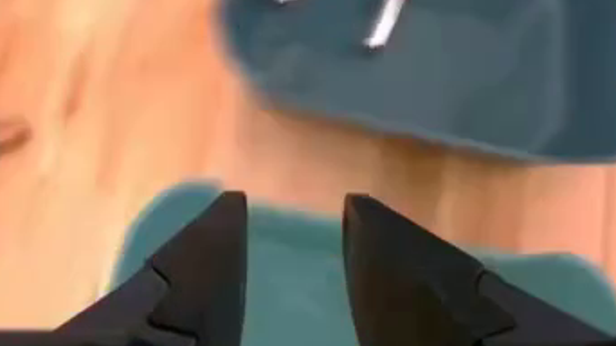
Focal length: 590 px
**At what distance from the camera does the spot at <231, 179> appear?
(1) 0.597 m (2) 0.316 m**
(2) 0.316 m

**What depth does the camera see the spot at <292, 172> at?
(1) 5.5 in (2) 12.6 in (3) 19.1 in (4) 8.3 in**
(2) 12.6 in

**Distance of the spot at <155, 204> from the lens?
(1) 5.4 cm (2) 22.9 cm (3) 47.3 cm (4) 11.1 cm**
(2) 22.9 cm

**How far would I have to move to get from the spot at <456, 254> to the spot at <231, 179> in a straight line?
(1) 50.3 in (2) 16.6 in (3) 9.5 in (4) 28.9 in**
(3) 9.5 in

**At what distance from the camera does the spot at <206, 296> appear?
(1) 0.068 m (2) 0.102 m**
(1) 0.068 m

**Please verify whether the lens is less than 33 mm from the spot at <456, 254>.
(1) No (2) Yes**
(1) No

